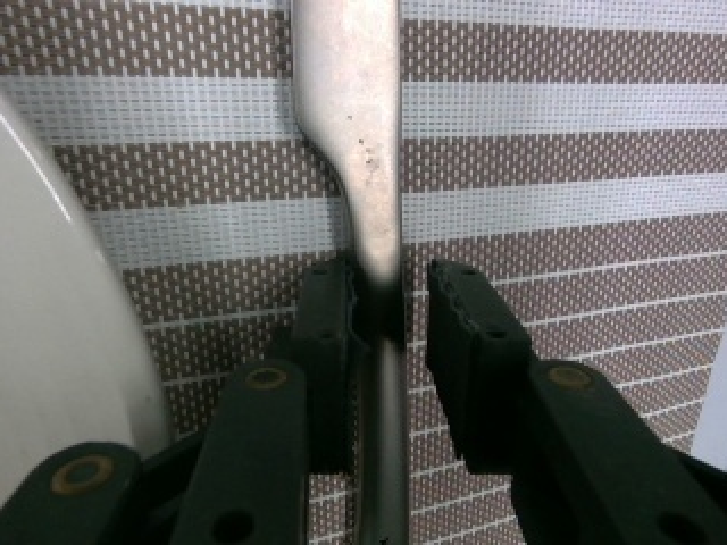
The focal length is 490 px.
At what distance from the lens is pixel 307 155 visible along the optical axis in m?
0.10

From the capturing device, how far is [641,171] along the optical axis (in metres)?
0.13

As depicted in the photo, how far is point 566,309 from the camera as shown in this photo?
0.13 m

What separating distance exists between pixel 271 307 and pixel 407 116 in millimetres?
48

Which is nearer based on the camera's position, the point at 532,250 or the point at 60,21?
the point at 60,21

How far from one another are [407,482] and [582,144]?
88 mm

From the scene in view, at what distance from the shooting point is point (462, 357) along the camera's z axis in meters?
0.08

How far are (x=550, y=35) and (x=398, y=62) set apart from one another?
0.05 metres

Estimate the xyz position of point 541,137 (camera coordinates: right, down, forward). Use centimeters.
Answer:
(4.1, -3.1, 11.5)

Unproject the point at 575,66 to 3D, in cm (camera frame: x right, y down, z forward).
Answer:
(4.8, -4.7, 11.3)

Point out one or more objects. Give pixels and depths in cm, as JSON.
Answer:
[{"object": "steel knife", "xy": [351, 103], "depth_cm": 8.0}, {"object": "brown-and-white striped placemat", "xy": [571, 146], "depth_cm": 11.8}]

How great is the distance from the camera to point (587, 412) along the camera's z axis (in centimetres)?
6.2

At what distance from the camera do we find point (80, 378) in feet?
0.20

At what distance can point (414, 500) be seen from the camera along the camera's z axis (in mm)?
131

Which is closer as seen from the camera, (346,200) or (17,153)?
(17,153)

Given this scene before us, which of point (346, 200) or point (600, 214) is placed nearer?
point (346, 200)

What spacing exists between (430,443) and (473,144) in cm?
7.5

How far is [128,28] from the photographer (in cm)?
8.0
